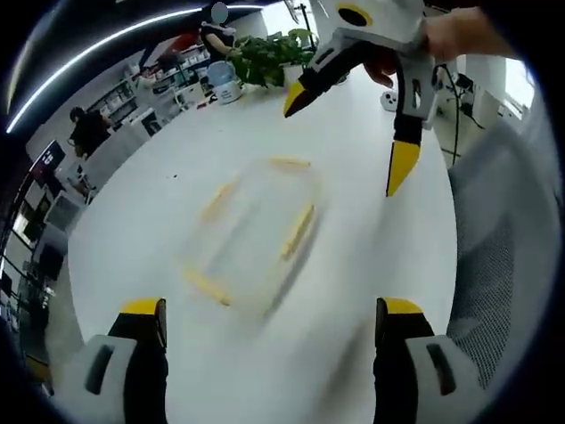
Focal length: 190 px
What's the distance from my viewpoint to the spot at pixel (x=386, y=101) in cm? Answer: 42.0 cm
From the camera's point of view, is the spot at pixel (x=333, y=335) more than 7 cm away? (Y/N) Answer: Y
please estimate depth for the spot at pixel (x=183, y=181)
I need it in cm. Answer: 39.6 cm
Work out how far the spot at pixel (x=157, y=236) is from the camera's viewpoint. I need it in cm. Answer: 30.4 cm
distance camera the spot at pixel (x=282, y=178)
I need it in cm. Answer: 32.6 cm
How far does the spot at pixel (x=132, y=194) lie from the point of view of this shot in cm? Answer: 43.9 cm
